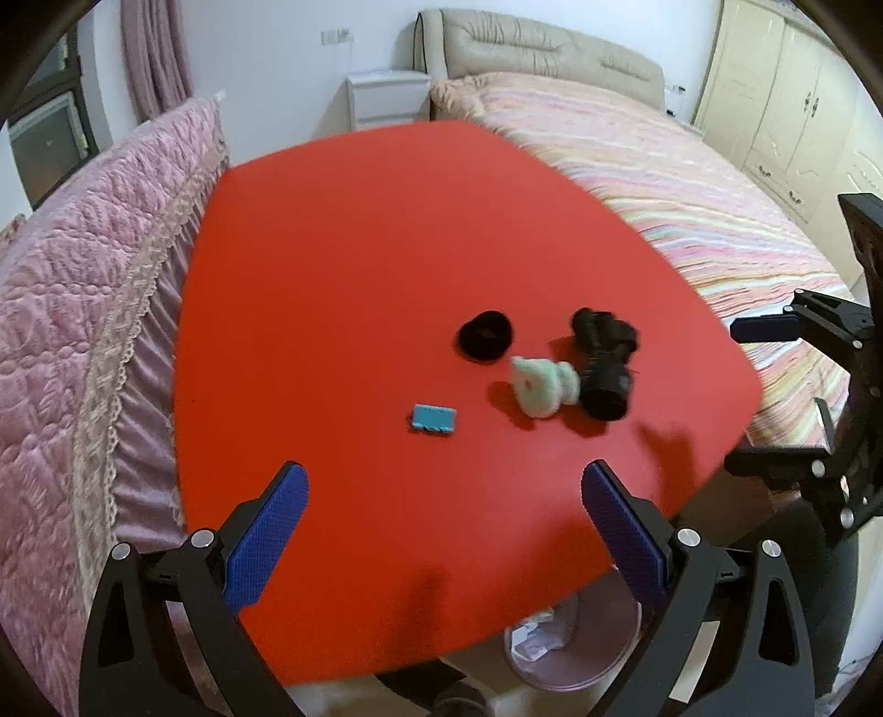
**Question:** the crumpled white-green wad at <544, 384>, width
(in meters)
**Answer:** 0.043 meters

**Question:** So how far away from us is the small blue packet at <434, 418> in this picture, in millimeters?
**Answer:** 210 millimeters

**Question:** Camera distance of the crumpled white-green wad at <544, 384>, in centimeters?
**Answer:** 20.2 centimeters

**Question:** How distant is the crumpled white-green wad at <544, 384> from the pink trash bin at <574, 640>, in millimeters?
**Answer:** 556 millimeters

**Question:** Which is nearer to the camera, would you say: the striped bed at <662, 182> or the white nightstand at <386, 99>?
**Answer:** the striped bed

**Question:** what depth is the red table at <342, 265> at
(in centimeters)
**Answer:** 29.5 centimeters

